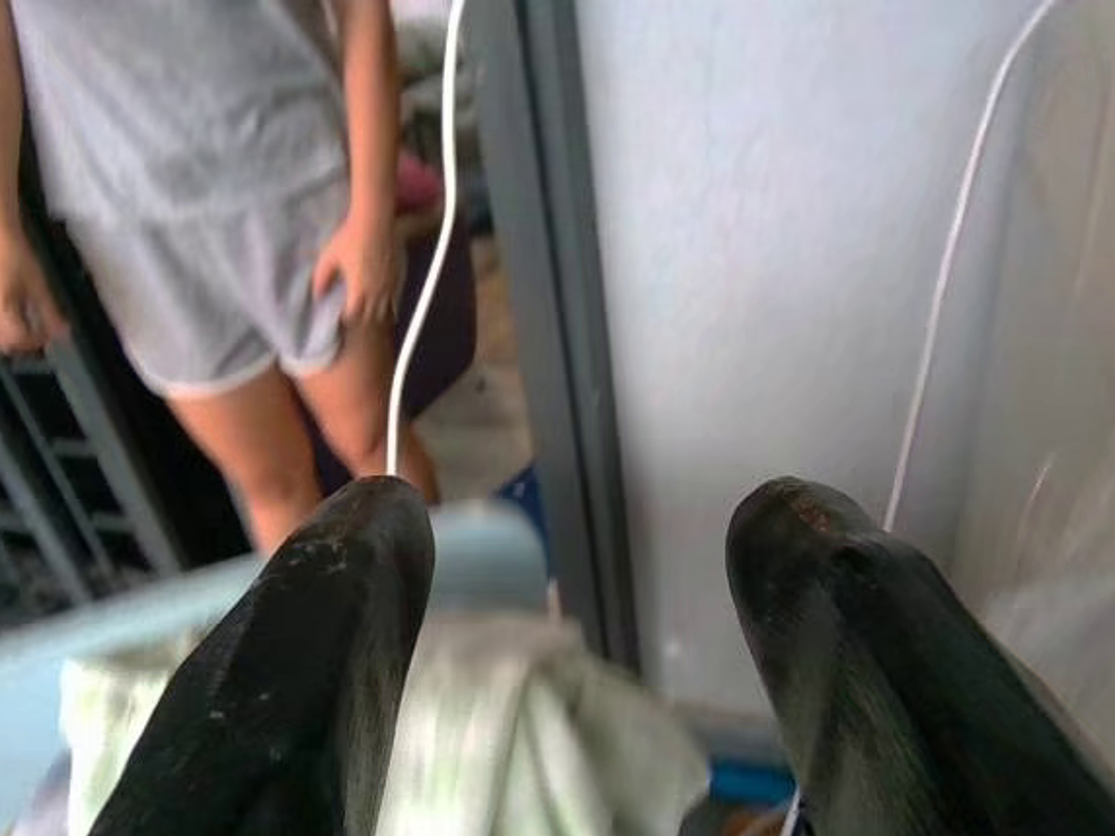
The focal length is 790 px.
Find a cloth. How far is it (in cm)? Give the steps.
Pixel: (174, 108)
Opposite edges: (30, 111), (342, 111)
Size in pixels = 342 − 30 = 312 px
Actual size ≈ 31.6 cm
Depth = focal length × actual size / size in pixels = 790 × 31.6 / 312 = 80.0 cm
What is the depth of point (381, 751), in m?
0.079
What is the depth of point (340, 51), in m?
0.807
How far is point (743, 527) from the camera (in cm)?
10.2
